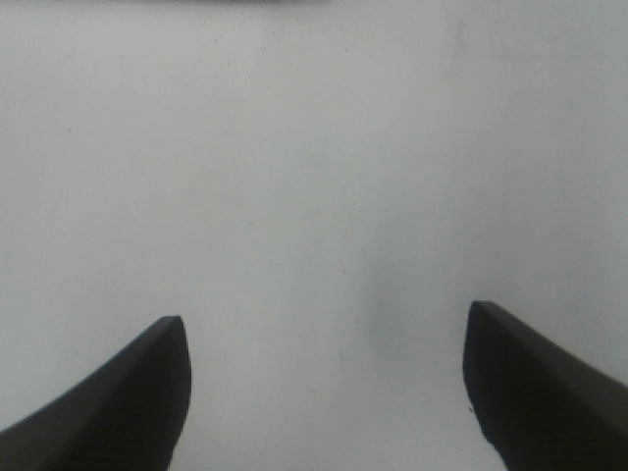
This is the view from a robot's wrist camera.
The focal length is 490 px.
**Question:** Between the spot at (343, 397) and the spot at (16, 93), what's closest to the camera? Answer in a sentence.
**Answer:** The spot at (343, 397) is nearer the lens.

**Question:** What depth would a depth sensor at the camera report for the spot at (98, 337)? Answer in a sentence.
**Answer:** That's 30.6 centimeters.

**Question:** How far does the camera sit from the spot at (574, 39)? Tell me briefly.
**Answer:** Roughly 31.7 centimeters from the viewpoint.

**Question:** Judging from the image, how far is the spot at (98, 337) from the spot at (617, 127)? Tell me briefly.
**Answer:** Somewhere around 34.5 centimeters.

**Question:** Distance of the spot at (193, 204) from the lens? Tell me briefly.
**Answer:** Around 31.7 centimeters.

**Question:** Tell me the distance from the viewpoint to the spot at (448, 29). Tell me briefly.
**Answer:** Somewhere near 32.6 centimeters.

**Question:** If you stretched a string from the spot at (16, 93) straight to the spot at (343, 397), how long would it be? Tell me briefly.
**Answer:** Roughly 30.0 centimeters in a straight line.

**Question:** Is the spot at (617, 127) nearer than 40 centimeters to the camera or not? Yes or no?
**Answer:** Yes

